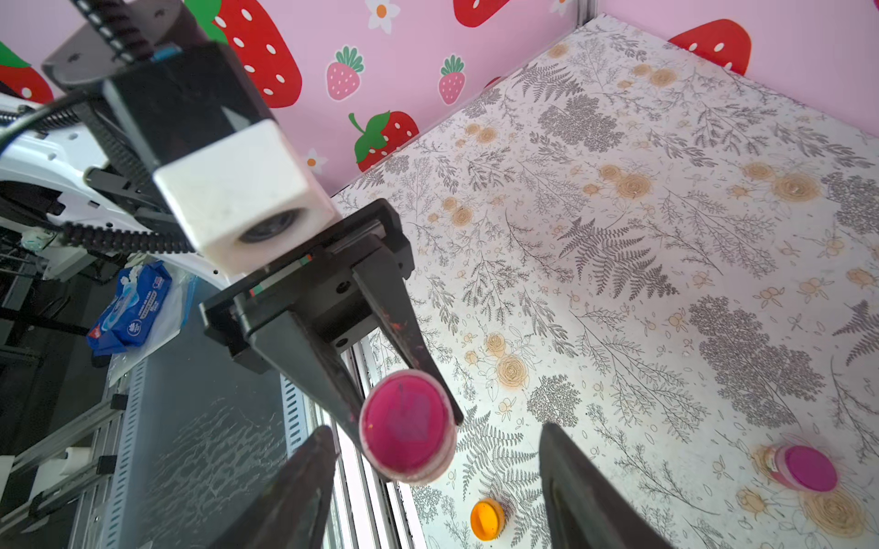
> Which side should the gripper move toward to increase its distance from the magenta jar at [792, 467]?
Left.
> is the lid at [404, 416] to the right of the robot's gripper?
Nope.
> Does moving the gripper forward 260 mm result in the fingertips passing the magenta jar?
Yep.
> Would getting the magenta jar to the lid involve moving it closer to the camera or farther from the camera?
Closer.
